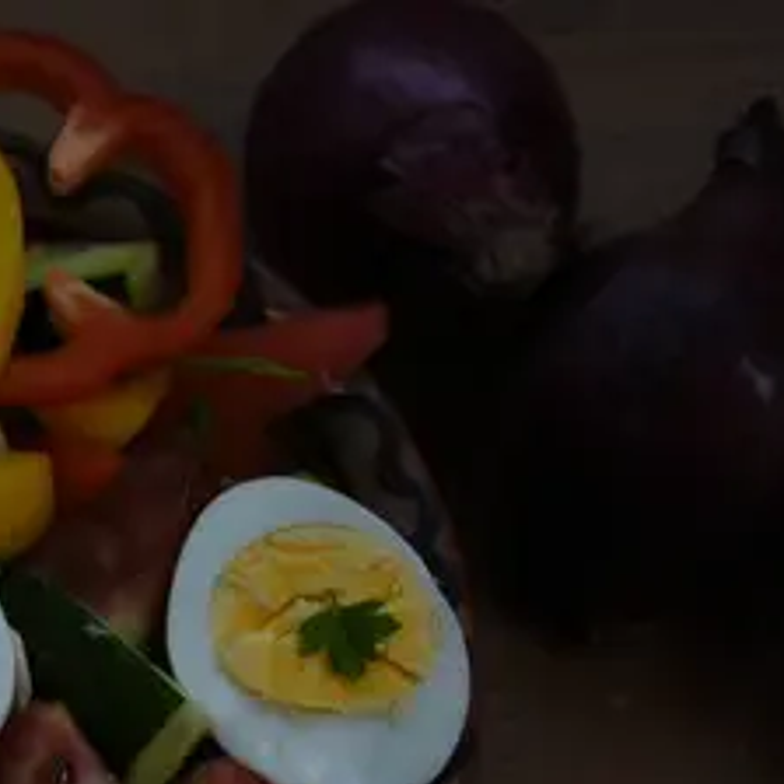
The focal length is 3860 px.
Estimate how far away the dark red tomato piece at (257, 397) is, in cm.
68.6
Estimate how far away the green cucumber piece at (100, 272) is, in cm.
69.5
